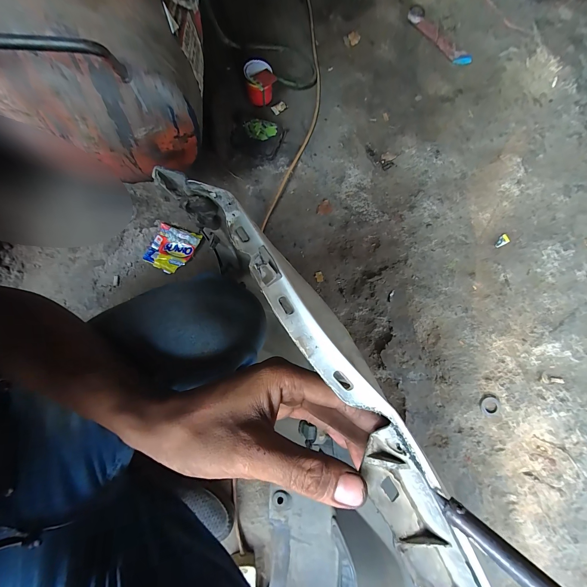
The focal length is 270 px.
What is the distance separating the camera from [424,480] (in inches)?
6.04

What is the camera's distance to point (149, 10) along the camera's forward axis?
0.35 metres

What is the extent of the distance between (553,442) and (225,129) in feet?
3.47

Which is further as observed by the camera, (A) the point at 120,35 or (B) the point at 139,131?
(B) the point at 139,131

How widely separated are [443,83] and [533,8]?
39.6 centimetres

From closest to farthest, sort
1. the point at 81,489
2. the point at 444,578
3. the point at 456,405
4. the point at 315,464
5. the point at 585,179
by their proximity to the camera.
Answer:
the point at 315,464 → the point at 444,578 → the point at 81,489 → the point at 456,405 → the point at 585,179

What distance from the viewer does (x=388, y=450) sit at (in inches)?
6.14

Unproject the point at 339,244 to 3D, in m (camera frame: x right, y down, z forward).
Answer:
(0.122, -0.130, 0.709)

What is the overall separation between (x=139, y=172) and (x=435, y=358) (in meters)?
0.74

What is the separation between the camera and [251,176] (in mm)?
723

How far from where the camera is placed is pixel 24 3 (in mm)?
281

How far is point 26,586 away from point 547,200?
122.6 cm

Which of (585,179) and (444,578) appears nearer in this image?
(444,578)

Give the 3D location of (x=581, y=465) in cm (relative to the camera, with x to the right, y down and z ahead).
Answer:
(65.0, 39.0, 60.8)

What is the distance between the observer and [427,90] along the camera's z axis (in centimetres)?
80.7

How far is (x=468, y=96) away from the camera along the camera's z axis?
802mm

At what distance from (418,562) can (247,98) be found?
0.89 metres

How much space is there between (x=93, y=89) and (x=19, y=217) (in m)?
0.40

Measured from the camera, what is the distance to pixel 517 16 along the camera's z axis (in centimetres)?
84.7

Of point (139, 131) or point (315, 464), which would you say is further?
point (139, 131)

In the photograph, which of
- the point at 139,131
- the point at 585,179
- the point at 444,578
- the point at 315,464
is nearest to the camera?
the point at 315,464

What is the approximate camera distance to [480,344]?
25.85 inches

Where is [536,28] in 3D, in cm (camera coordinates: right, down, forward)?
(75.6, -82.4, 83.5)
